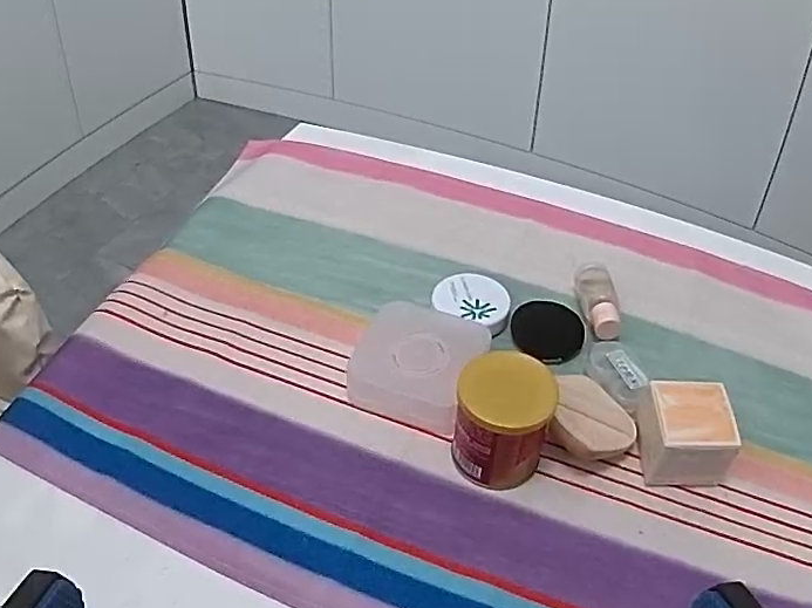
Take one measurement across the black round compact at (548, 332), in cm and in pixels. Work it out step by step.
True size ≈ 5.5 cm
Endpoints: (510, 332), (585, 332)
Size in pixels = 585 - 510 = 75 px
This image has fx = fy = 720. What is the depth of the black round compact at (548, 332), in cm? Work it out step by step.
Depth = focal length × true size / size in pixels = 720 × 5.5 / 75 = 52.8 cm
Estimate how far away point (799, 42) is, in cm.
95.7
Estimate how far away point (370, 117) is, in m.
1.532
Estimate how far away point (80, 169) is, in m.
1.500
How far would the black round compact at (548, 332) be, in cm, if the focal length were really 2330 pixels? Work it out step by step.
Depth = focal length × true size / size in pixels = 2330 × 5.5 / 75 = 170.9 cm
